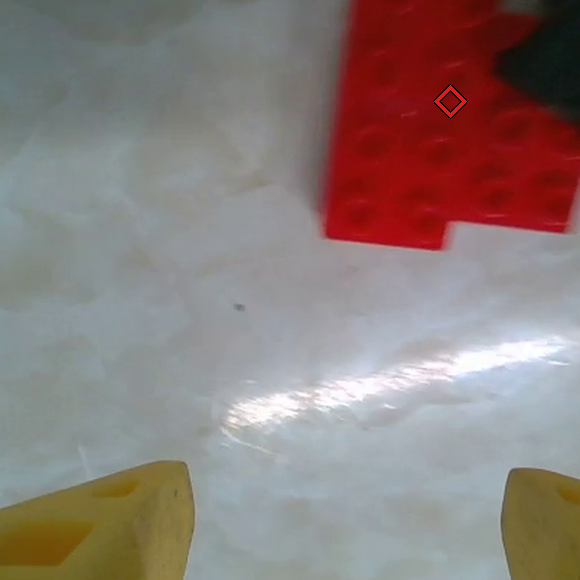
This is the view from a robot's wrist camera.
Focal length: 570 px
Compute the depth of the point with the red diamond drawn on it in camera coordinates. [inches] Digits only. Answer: 5.0
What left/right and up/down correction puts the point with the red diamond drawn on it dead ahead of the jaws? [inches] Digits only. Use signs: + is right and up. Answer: [0.9, 2.1]
